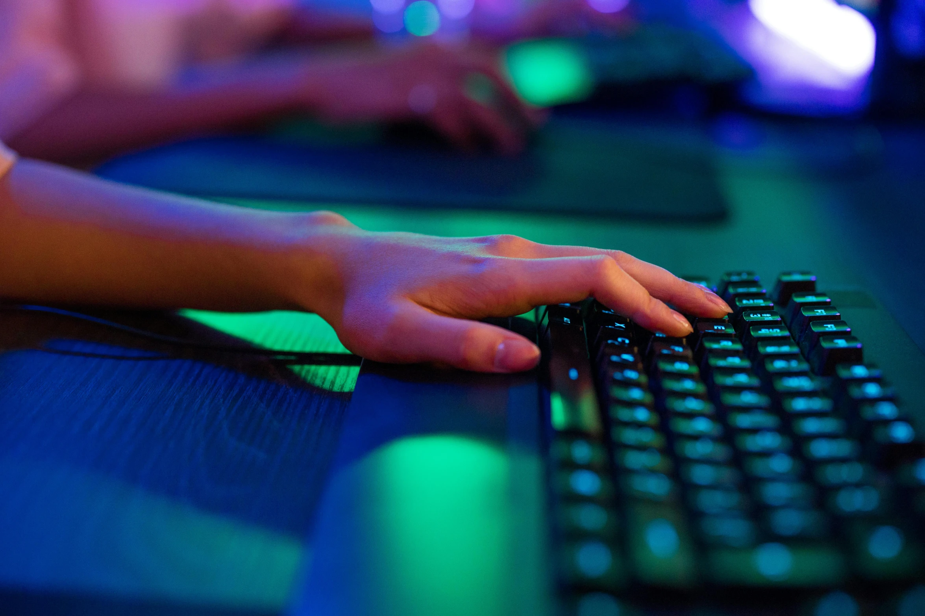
Prompt: From this vantage point, how far off is the desk mat at (444,173)? A rough figure will do.
Response: 52 cm

Prompt: I wonder if the spot at pixel (857,513) is further away from the camera than the spot at pixel (160,265).
Response: no

Prompt: How far is the black keycap at (797,523) from where the picture was taken? A rough figure will do.
Response: 26 cm

Prompt: Please determine how far apart the black keycap at (797,523) and the spot at pixel (818,446) are. A rough figure will do.
Response: 3 cm

Prompt: depth of the spot at pixel (812,438)
A rough figure will do.
Response: 28 cm

Prompt: I'd like the distance from the camera to the spot at pixel (818,446). A rough figure will do.
Response: 28 cm

